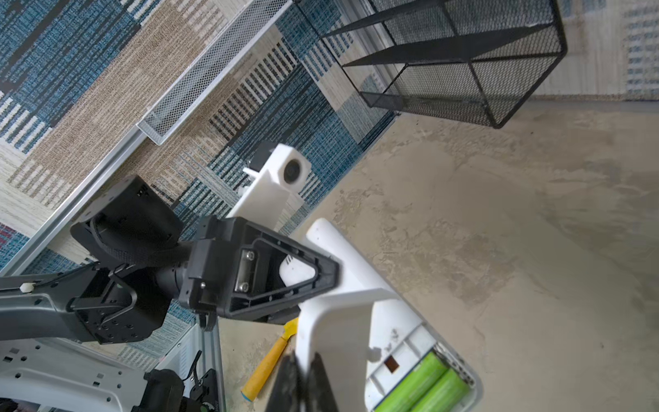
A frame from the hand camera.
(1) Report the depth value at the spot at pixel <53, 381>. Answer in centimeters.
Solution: 31.4 cm
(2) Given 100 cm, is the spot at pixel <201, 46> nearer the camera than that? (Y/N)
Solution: Y
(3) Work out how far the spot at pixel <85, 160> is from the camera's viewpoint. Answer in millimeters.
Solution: 529 mm
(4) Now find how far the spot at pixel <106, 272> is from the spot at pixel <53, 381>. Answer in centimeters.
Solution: 20.3 cm
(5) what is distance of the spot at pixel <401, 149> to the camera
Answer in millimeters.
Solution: 630 mm
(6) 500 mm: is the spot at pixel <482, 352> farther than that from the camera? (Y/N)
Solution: N
